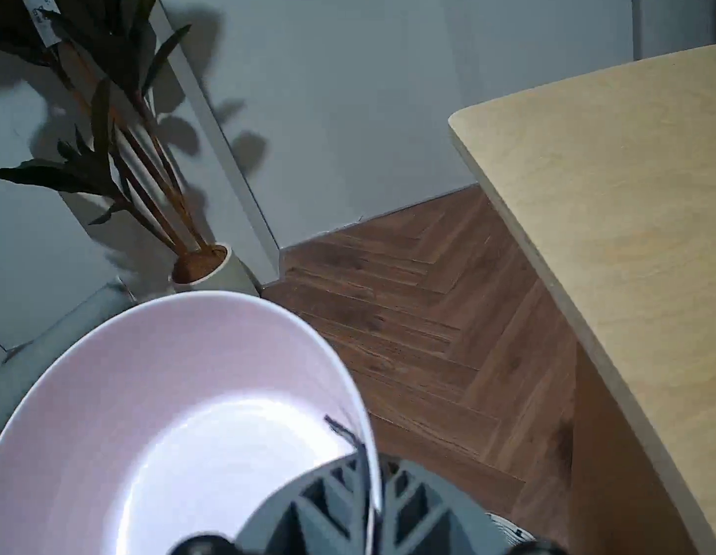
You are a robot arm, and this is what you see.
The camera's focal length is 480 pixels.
Question: For the spot at [562, 327] and the spot at [44, 246], whose distance to the camera is larger?
[a] the spot at [562, 327]
[b] the spot at [44, 246]
Answer: b

Question: Compute the norm of the vector from the spot at [562, 327] to the spot at [35, 36]. (in feet) Round it.
Answer: 5ft.

Question: Determine whether the spot at [356, 70] or the spot at [141, 36] is closer to the camera.
[a] the spot at [356, 70]
[b] the spot at [141, 36]
Answer: b

Question: closer one? the spot at [19, 295] / the spot at [35, 36]
[a] the spot at [19, 295]
[b] the spot at [35, 36]
Answer: b

